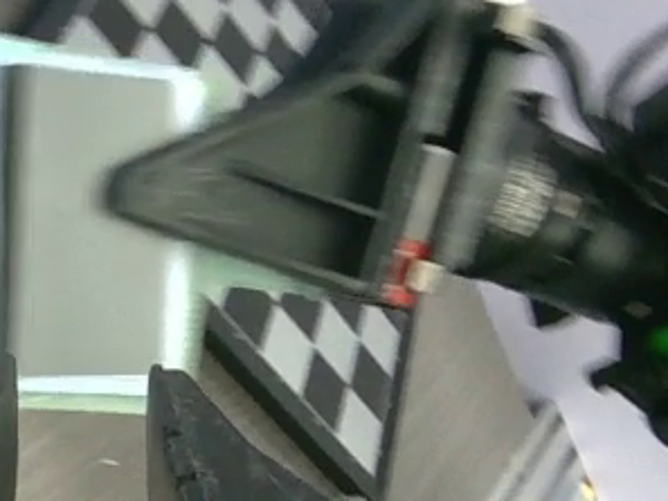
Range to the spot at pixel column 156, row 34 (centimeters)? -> 50.4 centimeters
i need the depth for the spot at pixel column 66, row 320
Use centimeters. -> 26.0 centimeters
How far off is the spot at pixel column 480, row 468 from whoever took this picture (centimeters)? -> 72.1 centimeters
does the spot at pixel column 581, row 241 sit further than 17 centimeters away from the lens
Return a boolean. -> True
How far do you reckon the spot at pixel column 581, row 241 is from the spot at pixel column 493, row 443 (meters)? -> 0.434 meters
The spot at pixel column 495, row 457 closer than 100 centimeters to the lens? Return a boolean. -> True
